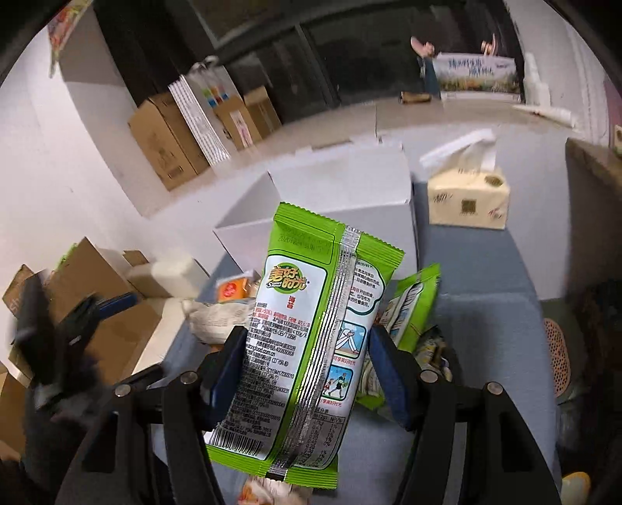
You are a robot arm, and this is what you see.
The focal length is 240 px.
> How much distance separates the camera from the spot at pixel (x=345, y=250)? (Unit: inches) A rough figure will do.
The camera is 5 inches from the spot at pixel (x=345, y=250).
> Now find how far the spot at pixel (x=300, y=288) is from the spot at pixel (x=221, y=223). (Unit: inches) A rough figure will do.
Somewhere around 12 inches.
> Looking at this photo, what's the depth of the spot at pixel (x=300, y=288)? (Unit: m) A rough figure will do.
Approximately 0.11 metres.
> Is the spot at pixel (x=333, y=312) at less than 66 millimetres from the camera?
Nope
